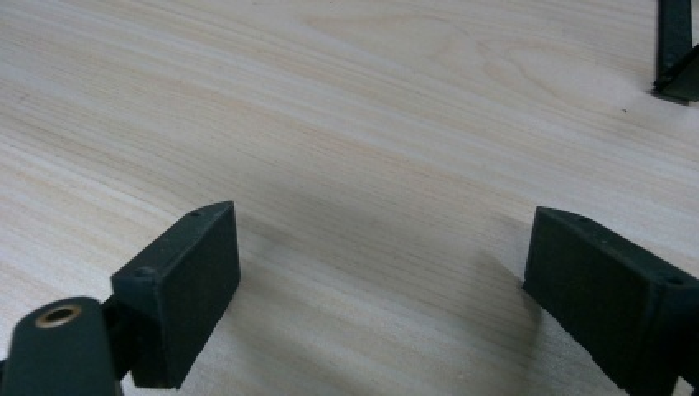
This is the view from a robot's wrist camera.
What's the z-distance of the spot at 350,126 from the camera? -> Depth: 12.9 cm.
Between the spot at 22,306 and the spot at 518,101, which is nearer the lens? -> That's the spot at 22,306.
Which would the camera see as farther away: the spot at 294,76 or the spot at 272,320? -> The farther one is the spot at 294,76.
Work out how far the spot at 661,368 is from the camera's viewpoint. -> It's 6.1 cm away.
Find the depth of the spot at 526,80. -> I'd estimate 14.2 cm.
